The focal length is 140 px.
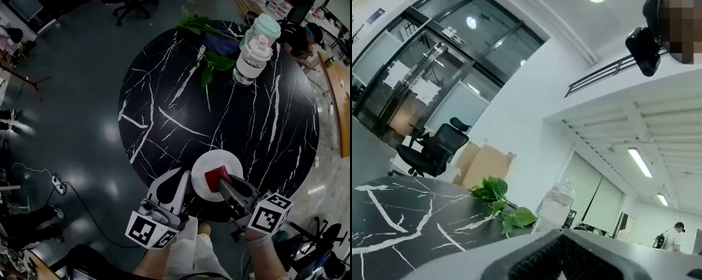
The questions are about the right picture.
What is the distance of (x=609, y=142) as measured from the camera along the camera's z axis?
2.958 metres

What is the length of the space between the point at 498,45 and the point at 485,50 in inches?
14.64

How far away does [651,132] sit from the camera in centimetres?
193.7

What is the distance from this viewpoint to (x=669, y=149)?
1880 millimetres

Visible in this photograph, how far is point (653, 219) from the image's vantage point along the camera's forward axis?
11.421 ft

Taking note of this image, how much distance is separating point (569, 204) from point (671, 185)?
446.0cm

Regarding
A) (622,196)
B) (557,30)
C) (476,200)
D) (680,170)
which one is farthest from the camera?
(622,196)

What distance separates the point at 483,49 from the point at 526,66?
1043mm

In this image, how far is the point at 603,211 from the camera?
4.012m

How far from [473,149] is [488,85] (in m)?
1.441

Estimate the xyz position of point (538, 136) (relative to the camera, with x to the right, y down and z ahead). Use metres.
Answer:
(0.249, -0.067, 3.212)

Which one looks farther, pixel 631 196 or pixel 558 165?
pixel 631 196

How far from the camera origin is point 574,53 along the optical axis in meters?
3.721

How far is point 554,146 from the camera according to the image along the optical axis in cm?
334.1

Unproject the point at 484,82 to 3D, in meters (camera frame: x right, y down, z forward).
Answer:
(-0.953, -1.267, 3.143)

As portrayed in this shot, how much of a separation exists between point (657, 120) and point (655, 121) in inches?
3.04

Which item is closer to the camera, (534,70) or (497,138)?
(497,138)

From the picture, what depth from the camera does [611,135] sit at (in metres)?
2.735

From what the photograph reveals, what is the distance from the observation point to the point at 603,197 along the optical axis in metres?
4.052

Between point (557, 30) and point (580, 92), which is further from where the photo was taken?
point (557, 30)

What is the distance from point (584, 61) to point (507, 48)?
2.206 m

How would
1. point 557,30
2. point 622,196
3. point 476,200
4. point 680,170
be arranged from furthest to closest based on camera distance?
point 622,196
point 557,30
point 680,170
point 476,200

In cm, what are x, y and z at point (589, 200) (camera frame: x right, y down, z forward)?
(186.1, 184.4, 379.1)
